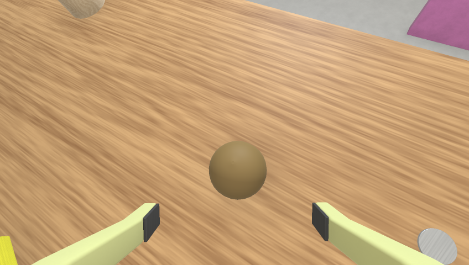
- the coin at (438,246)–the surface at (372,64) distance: 5.8 inches.
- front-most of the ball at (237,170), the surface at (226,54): The ball at (237,170).
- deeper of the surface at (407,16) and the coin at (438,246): The surface at (407,16).
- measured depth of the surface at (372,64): 8.1 inches.
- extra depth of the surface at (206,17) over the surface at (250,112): 2.1 inches.
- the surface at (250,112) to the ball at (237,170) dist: 3.0 inches.
